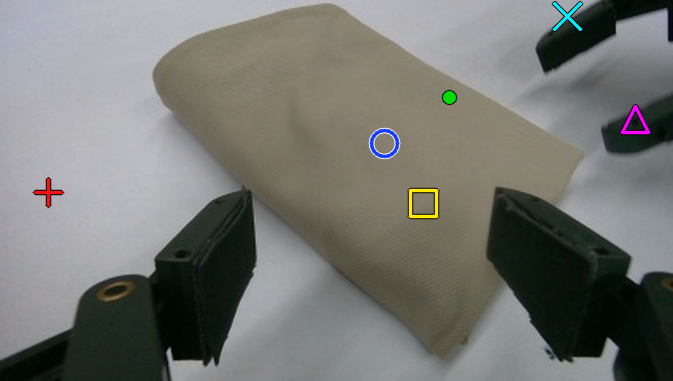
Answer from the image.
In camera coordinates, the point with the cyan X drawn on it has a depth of 28.4 cm.
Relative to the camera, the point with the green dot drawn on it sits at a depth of 20.5 cm.
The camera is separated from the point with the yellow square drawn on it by 15.5 cm.
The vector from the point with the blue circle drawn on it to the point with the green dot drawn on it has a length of 6.2 cm.
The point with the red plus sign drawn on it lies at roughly 16.4 cm from the camera.
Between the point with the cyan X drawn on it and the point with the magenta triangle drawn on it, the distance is 18.2 cm.
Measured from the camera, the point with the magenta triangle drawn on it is 15.3 cm away.
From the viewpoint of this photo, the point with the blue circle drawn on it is 17.4 cm away.
